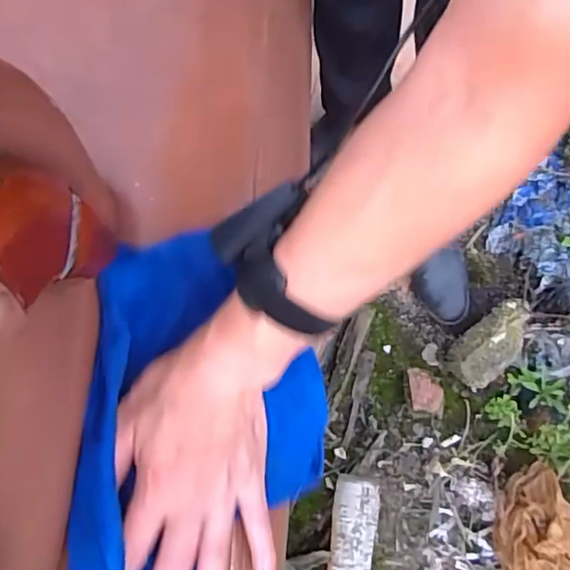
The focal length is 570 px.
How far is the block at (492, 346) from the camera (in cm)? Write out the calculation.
Opposite edges: (450, 372), (527, 307)
Physical size ~ 16.3 cm
Size in pixels = sqrt((527 - 450)**2 + (372 - 307)**2) = 101 px
Depth = focal length * physical size / size in pixels = 570 * 16.3 / 101 = 92.0 cm
